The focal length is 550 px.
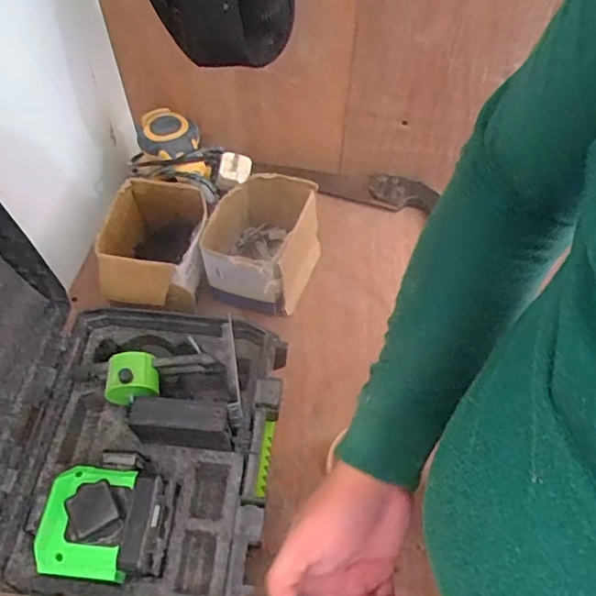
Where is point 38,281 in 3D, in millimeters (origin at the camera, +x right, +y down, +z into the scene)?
(-260, -17, 547)

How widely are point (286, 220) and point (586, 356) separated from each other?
21.20 inches

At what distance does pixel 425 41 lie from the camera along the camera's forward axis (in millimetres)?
616

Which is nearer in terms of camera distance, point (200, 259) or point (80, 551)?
point (80, 551)

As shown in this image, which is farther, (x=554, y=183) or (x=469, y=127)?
(x=469, y=127)

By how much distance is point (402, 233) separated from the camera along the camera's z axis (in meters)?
0.758

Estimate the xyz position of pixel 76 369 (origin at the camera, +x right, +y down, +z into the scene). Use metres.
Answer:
(-0.224, 0.073, 0.554)

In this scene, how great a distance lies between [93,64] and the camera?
71.5 cm

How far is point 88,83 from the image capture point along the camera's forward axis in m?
0.730

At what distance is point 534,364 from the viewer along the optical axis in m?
0.268

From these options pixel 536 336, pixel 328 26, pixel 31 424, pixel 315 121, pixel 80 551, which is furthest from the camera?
pixel 315 121

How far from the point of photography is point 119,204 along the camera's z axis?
634 mm

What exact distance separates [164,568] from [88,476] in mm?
103

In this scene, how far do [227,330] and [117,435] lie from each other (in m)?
0.148

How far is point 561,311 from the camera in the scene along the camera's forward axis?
26.8 cm

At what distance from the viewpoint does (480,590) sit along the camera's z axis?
272mm

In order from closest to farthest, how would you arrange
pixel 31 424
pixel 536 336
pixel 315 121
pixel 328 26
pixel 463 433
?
pixel 536 336 < pixel 463 433 < pixel 31 424 < pixel 328 26 < pixel 315 121

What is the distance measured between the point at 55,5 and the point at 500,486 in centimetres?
73.1

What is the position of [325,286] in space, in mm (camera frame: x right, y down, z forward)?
(36, -15, 698)

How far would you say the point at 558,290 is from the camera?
27.7cm

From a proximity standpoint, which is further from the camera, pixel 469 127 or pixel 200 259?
pixel 469 127

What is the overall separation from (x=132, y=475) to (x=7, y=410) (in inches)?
5.52

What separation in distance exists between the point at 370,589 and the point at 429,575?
0.428 feet
